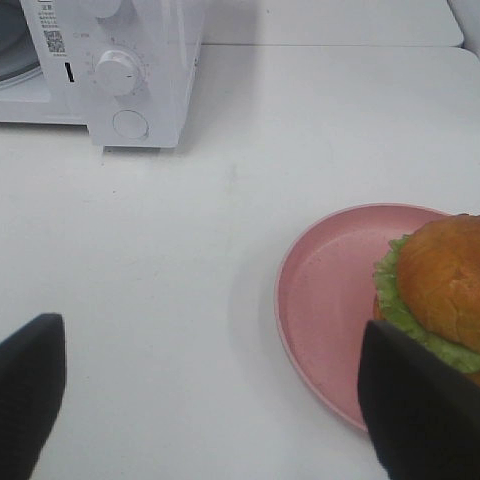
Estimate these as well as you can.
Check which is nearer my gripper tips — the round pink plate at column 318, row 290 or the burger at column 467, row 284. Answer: The answer is the burger.
